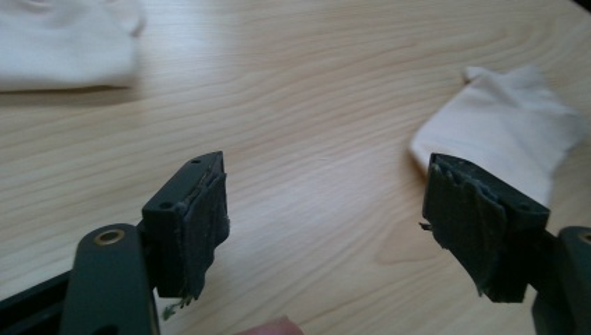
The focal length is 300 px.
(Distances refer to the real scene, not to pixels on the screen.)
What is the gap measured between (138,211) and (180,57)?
0.327 ft

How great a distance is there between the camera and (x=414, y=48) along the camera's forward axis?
0.248m

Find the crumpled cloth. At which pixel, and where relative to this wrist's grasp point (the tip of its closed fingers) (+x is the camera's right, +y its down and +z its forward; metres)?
(66, 45), offset (-0.121, -0.067, 0.032)

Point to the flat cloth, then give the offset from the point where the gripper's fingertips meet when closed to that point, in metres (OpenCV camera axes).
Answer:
[505, 143], offset (0.136, -0.025, 0.095)

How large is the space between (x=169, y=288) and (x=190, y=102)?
0.385 feet

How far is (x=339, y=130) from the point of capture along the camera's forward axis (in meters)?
0.179

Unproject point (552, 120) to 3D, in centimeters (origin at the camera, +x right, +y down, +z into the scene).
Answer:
(20.3, -3.7, 23.7)

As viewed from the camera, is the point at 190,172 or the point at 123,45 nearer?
the point at 190,172

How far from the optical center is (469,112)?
0.711 ft

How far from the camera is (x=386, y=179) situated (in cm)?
16.7

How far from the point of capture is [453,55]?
0.256 meters

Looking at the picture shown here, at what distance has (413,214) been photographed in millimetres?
158

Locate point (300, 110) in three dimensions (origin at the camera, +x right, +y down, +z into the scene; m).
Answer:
(0.003, -0.034, 0.180)

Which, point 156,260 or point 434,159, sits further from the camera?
point 434,159

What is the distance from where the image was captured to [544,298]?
0.213ft

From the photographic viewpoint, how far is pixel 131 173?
13.5 centimetres

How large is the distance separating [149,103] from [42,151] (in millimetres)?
51

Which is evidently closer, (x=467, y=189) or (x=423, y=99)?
(x=467, y=189)

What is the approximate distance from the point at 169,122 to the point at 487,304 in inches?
6.99
